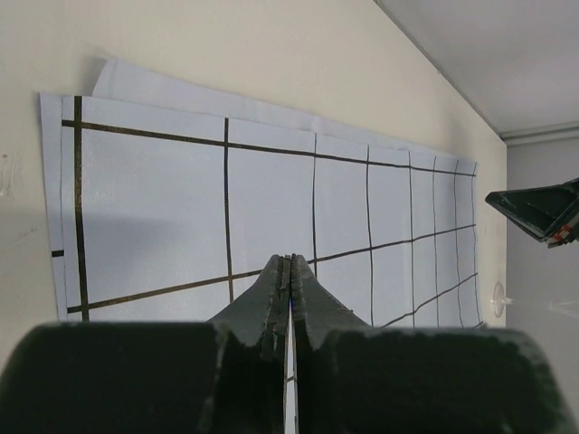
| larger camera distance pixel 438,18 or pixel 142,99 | pixel 438,18 |
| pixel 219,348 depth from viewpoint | 0.032 meters |
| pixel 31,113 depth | 0.148 meters |
